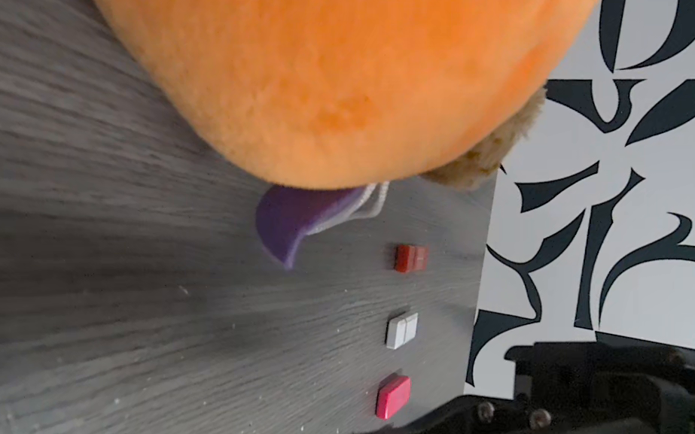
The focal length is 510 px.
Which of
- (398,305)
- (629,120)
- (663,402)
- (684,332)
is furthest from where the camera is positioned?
(629,120)

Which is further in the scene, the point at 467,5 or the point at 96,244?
the point at 96,244

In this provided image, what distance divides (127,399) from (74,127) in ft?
0.210

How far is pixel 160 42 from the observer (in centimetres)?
8.1

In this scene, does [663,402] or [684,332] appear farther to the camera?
[684,332]

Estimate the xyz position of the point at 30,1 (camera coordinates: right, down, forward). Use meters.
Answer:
(-0.059, -0.037, 0.094)

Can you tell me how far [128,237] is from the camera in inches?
4.67

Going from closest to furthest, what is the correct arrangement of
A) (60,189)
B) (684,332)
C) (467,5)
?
(467,5)
(60,189)
(684,332)

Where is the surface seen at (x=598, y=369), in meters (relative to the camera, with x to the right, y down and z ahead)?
(0.078, 0.046, 0.162)

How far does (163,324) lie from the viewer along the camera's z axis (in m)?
0.132

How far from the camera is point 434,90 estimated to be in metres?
0.084

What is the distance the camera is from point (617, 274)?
29.63 inches

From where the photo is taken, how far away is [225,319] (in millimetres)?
160

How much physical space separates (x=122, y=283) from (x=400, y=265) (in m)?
0.236

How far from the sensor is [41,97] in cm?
9.6

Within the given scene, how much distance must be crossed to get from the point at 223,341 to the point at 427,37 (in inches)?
4.54

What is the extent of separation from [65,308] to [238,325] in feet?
0.233

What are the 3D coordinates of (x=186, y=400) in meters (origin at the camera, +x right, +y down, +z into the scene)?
(-0.049, 0.053, 0.144)

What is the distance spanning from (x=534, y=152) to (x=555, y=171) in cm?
4.1

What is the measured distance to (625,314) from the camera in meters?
0.743

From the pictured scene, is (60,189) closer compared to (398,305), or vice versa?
(60,189)

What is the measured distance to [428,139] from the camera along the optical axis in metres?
0.093

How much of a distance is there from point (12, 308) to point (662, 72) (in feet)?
2.820
